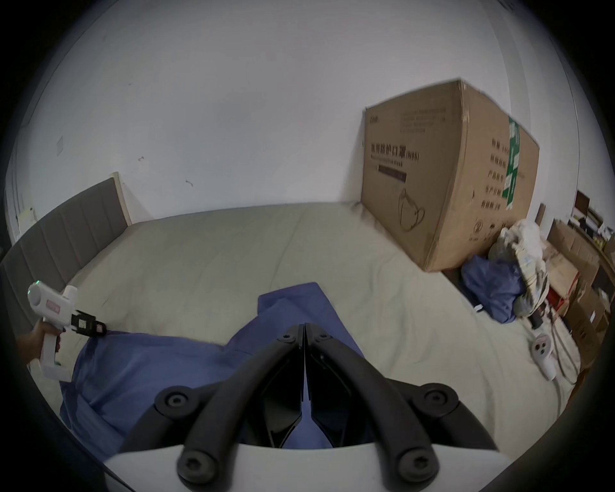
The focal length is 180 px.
Is the spot at x=173, y=132 farther from the camera than the spot at x=258, y=240?
Options: Yes | No
Answer: Yes
Need depth of the spot at x=381, y=320 from the camera.
Options: 0.170 m | 0.307 m
Answer: 0.307 m
Is the spot at x=370, y=103 or the spot at x=221, y=352 the nearer one?
Options: the spot at x=370, y=103 | the spot at x=221, y=352
Answer: the spot at x=221, y=352
Let me check the distance from the spot at x=221, y=352 to the spot at x=173, y=132.
Options: 2.044 m | 1.047 m
Answer: 1.047 m
Quick one: depth of the spot at x=335, y=125?
Options: 1.508 m | 0.745 m | 1.060 m
Answer: 0.745 m
How far into the scene is the spot at x=299, y=136, counting from the camera?
Options: 0.424 m | 0.765 m
Answer: 0.765 m
Kindly provide the distance between the spot at x=299, y=136 and the spot at x=335, y=125.
Options: 0.044 m | 0.183 m | 0.090 m
Answer: 0.183 m
